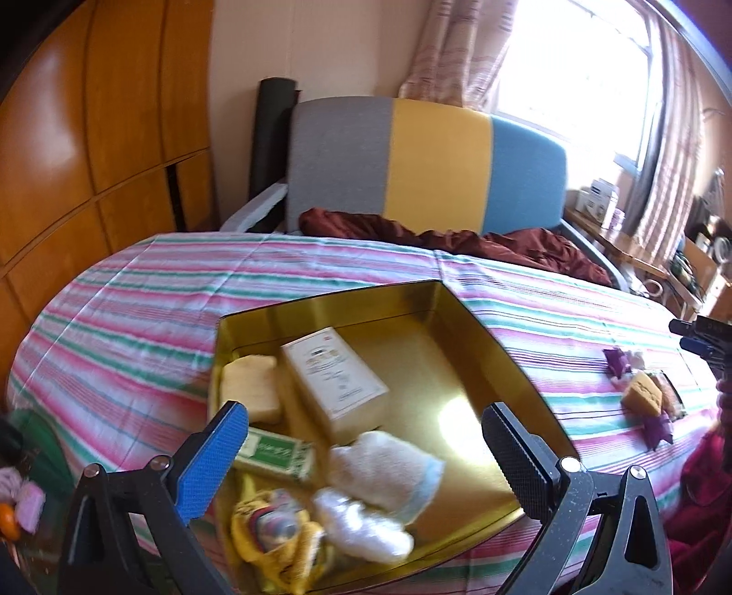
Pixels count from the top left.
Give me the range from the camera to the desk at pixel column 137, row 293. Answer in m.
0.396 m

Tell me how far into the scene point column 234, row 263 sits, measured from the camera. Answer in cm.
46.9 cm

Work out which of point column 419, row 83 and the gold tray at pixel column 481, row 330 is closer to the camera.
the gold tray at pixel column 481, row 330

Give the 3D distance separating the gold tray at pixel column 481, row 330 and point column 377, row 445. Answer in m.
0.176 m

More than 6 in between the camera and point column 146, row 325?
yes

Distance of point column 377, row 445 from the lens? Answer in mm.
189 mm

